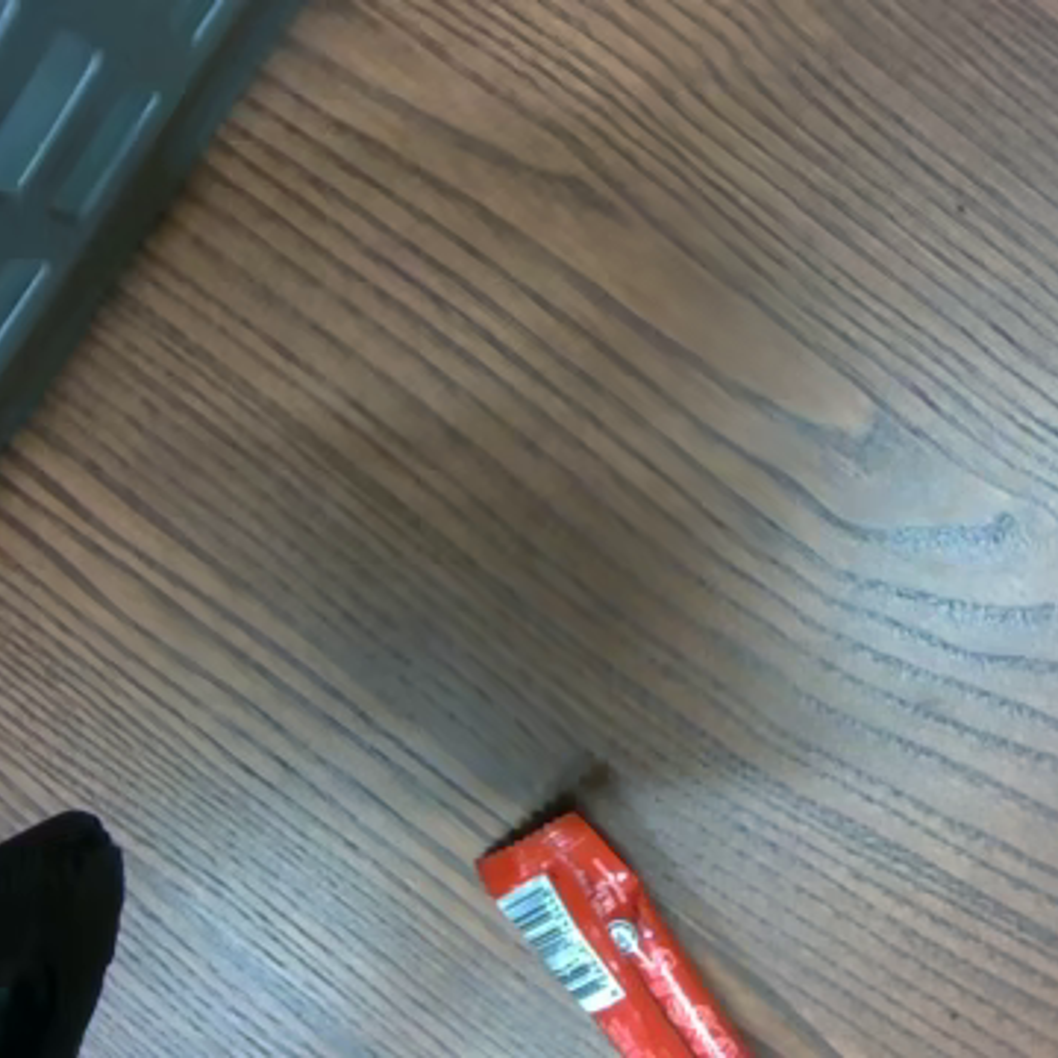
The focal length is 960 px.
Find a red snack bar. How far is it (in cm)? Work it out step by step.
Pixel: (559, 880)
Opposite edges: (571, 990), (659, 921)
Size in the image = √((659 − 571)² + (990 − 921)²) = 112 px
Actual size ≈ 2.6 cm
Depth = focal length × actual size ÷ size in the image = 960 × 2.6 ÷ 112 = 22.3 cm
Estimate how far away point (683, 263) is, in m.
0.212
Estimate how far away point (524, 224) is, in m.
0.213
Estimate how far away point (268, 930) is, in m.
0.230
